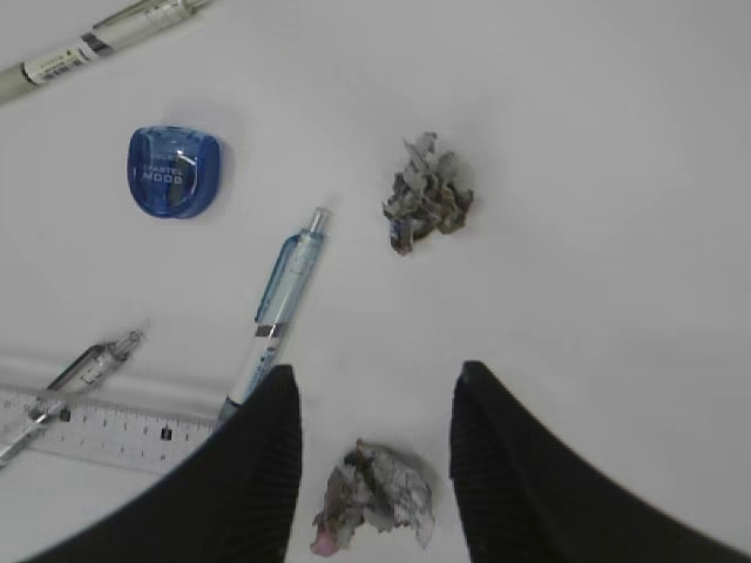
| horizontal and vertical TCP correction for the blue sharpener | left 8 cm, up 0 cm |
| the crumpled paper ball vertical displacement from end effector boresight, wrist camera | down 12 cm |
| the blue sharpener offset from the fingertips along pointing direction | 15 cm |
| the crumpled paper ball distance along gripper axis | 8 cm |
